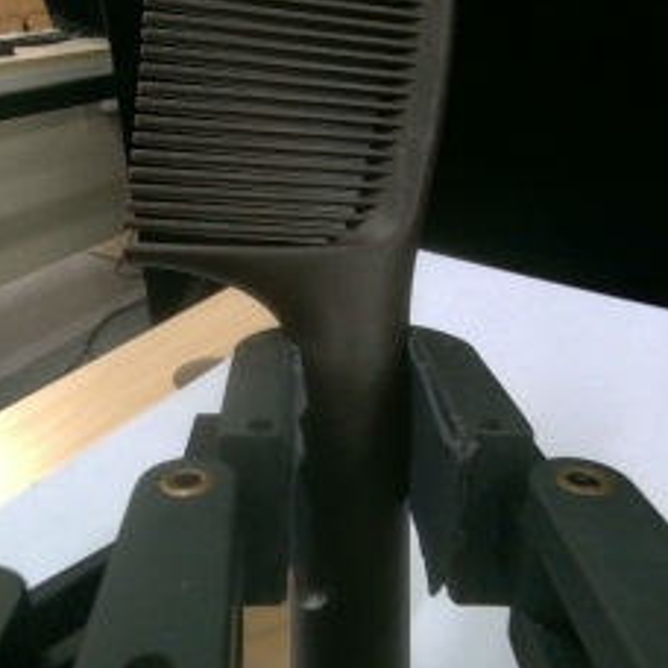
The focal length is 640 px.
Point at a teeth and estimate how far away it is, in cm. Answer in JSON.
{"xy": [276, 68], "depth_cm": 8.8}
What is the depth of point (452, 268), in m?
0.557
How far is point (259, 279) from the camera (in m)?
0.087
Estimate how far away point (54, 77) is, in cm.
112.2
